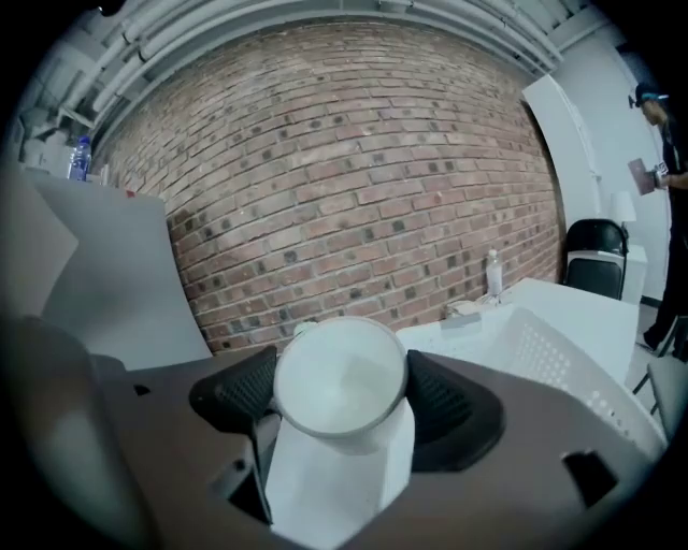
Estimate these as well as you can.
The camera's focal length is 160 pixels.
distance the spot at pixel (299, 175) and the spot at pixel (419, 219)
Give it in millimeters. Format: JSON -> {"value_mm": 421}
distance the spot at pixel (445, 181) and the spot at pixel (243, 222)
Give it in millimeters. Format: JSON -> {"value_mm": 721}
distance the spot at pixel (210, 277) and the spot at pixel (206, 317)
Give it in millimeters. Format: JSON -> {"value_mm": 164}
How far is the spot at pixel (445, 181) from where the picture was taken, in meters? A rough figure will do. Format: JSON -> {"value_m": 0.49}
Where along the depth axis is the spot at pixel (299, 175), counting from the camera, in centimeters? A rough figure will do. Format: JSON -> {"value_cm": 46}
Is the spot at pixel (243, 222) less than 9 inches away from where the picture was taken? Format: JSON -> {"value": false}
